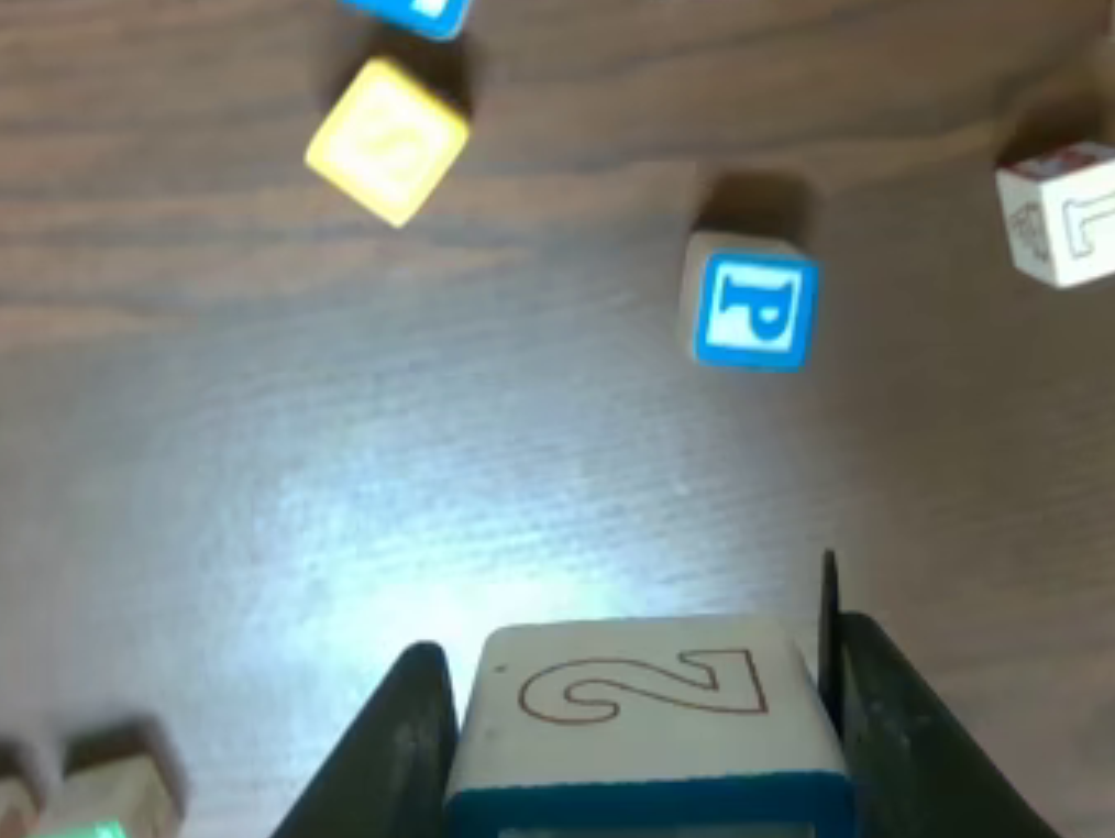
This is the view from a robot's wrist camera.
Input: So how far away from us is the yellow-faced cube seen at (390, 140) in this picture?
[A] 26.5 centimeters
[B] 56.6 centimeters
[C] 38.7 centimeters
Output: [A] 26.5 centimeters
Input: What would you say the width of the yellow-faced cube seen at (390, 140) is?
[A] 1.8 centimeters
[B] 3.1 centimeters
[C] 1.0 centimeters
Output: [B] 3.1 centimeters
